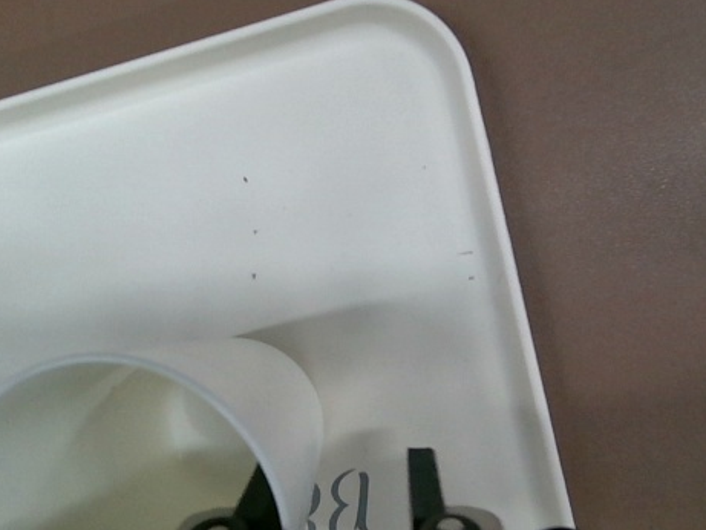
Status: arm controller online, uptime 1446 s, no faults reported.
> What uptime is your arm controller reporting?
The arm controller reports an uptime of 1446 s.
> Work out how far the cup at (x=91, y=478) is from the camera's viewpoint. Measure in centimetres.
About 17.7 centimeters.
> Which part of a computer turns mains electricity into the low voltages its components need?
The power supply unit
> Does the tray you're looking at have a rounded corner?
Yes, the corner in view is rounded.
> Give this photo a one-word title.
Tableware
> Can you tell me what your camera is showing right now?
I see a white cup on a pale tray with a few small dark specks, set on a brown surface, with dark gripper parts at the bottom edge.
